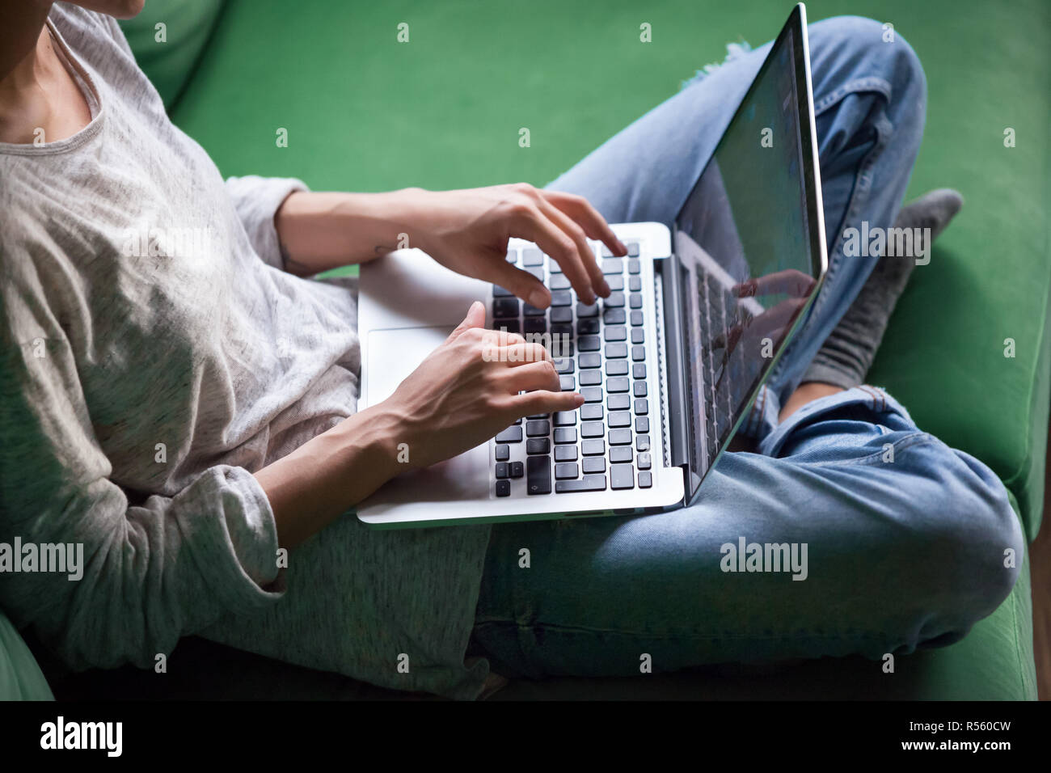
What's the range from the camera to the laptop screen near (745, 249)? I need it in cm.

106.4 cm

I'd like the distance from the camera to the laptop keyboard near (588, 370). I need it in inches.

43.9 in

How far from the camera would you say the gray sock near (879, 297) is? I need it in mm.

1280 mm

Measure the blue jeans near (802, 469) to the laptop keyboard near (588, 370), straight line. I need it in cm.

17.5 cm

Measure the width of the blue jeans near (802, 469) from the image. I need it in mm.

361 mm

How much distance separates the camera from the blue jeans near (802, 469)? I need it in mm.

1064 mm

